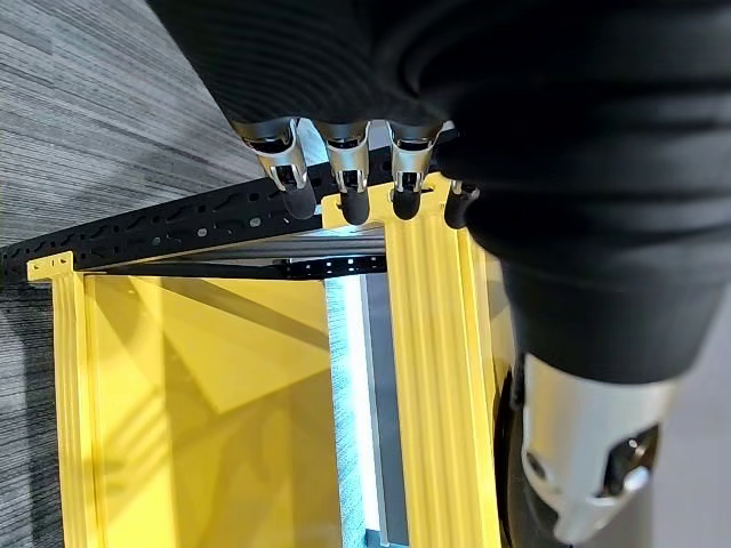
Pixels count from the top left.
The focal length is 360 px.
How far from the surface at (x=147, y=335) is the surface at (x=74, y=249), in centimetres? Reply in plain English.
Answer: 10.8cm or so.
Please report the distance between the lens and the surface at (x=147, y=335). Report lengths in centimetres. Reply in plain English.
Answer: 38.6cm, roughly.
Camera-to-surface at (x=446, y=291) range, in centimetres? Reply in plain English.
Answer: Maybe 19.4cm.
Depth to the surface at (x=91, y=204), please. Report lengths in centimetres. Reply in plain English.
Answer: I'd say 51.8cm.
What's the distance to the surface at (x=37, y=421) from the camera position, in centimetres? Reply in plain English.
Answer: Approximately 43.9cm.
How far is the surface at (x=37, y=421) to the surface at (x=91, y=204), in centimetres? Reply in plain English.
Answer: They're about 29.7cm apart.
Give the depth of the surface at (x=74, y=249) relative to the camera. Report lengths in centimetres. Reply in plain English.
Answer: Looks like 32.6cm.
